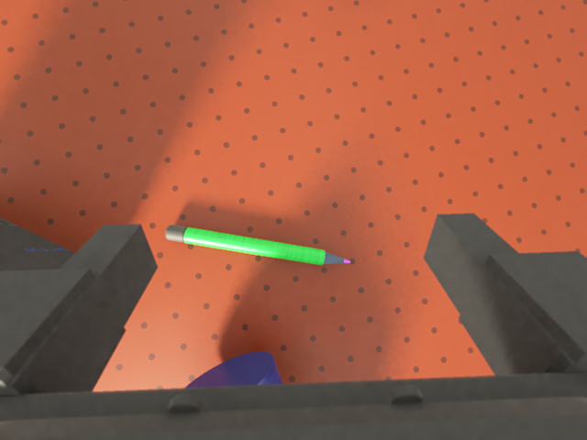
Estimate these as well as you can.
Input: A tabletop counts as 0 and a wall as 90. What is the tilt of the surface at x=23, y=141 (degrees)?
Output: 0
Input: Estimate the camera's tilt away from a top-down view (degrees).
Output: 6
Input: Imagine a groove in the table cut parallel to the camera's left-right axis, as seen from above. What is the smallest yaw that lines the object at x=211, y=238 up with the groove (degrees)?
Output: 9
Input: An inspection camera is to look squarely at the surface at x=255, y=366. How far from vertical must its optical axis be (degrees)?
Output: 90
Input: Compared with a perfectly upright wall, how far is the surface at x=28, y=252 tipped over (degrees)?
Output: 0
